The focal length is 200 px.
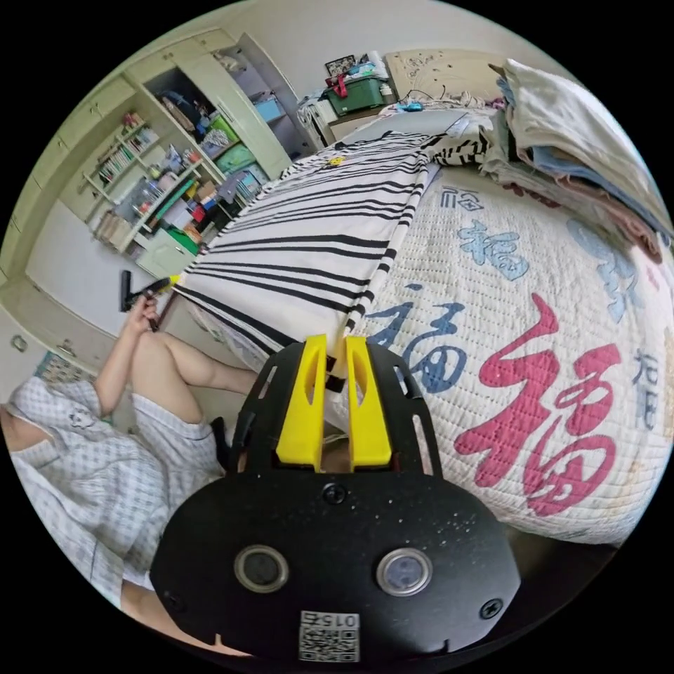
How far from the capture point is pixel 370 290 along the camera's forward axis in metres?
0.232

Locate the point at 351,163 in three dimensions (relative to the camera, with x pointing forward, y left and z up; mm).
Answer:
(445, -46, 523)

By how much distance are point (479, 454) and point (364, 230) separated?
1.078 ft

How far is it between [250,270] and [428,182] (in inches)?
16.01

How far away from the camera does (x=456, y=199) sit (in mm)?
255

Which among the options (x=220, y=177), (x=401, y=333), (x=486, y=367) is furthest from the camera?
(x=220, y=177)

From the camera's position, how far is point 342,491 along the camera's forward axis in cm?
4.6

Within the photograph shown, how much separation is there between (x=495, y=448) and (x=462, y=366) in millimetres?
87

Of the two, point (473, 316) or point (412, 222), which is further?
point (412, 222)

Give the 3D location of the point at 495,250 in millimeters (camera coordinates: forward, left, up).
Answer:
(196, -213, 119)

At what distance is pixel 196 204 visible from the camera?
175.7cm

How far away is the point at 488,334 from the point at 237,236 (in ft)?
2.096

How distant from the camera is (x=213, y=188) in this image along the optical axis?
1.637 m

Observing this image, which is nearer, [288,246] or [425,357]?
[425,357]

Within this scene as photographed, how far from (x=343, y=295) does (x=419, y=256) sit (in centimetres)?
11.8

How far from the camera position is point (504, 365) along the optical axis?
150 mm

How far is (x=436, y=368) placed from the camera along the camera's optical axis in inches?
7.08

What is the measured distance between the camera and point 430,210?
10.41 inches

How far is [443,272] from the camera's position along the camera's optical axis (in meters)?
0.215

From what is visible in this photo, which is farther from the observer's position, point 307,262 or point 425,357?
point 307,262

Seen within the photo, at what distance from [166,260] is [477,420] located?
2710mm

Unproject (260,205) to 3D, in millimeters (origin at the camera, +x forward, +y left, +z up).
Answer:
(553, 259, 458)

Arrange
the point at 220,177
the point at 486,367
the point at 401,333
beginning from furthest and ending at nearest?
the point at 220,177 → the point at 401,333 → the point at 486,367
